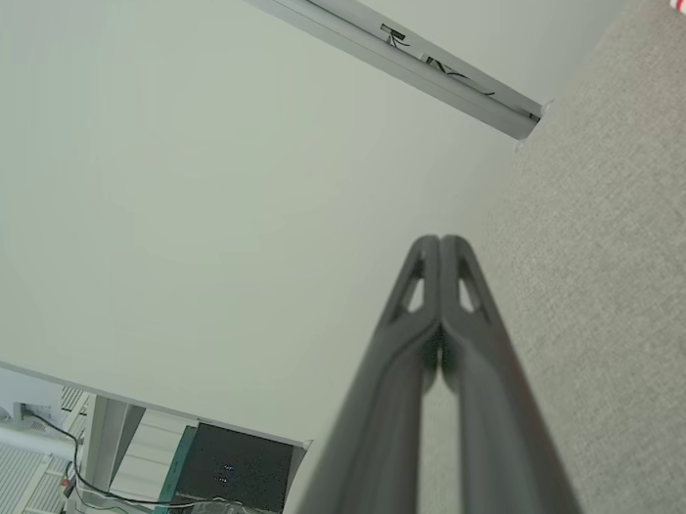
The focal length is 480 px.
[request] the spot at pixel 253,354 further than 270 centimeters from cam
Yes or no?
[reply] no
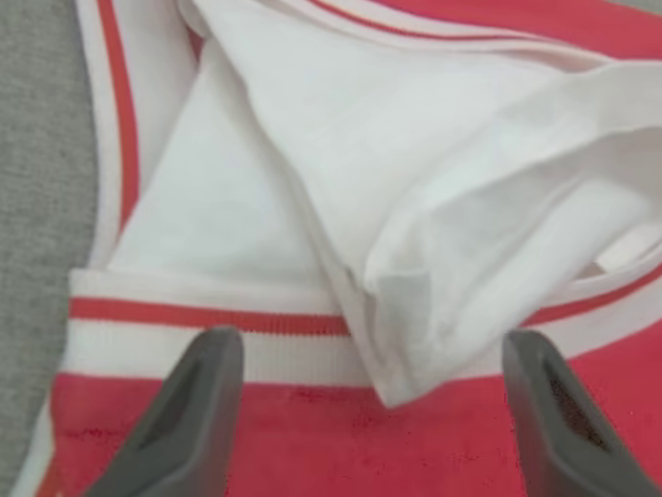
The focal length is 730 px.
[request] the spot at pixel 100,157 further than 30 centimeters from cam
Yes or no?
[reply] no
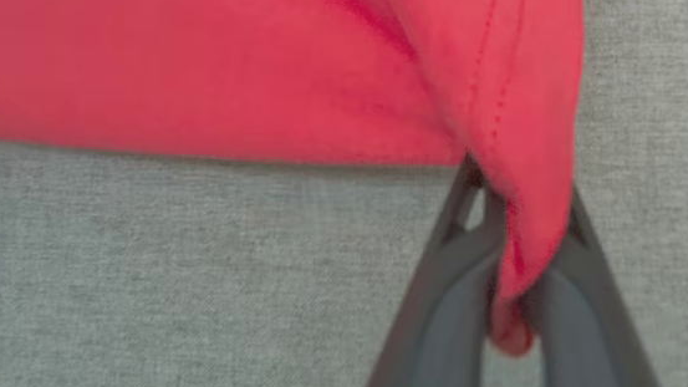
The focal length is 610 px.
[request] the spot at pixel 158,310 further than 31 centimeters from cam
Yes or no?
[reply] no
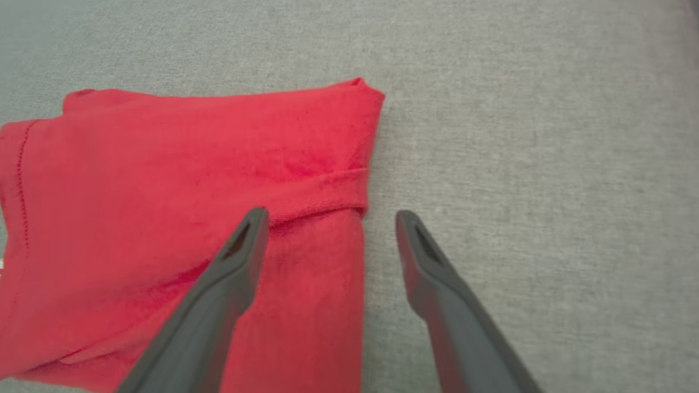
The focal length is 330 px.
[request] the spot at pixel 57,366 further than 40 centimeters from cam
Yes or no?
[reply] no
